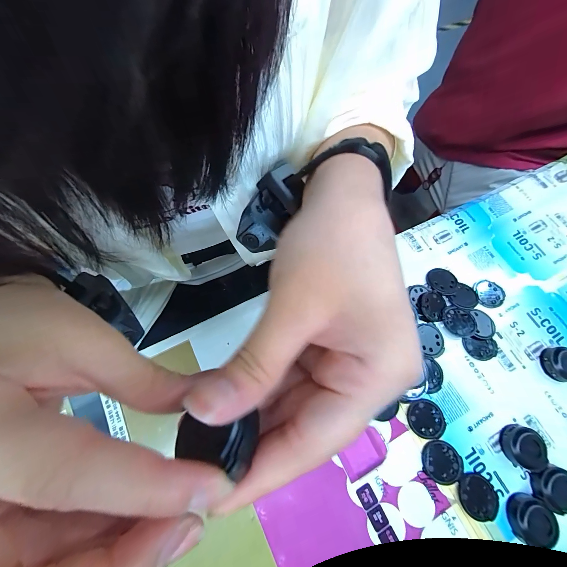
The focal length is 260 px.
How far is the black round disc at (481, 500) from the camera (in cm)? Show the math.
Edge pixels: (478, 474), (478, 521)
True span ≈ 3.6 cm
Apparent span = 521 - 474 = 47 px
Depth = focal length * true span / apparent span = 260 * 3.6 / 47 = 19.9 cm
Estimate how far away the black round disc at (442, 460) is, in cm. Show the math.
Edge pixels: (442, 440), (442, 485)
True span ≈ 3.5 cm
Apparent span = 485 - 440 = 45 px
Depth = focal length * true span / apparent span = 260 * 3.5 / 45 = 20.2 cm
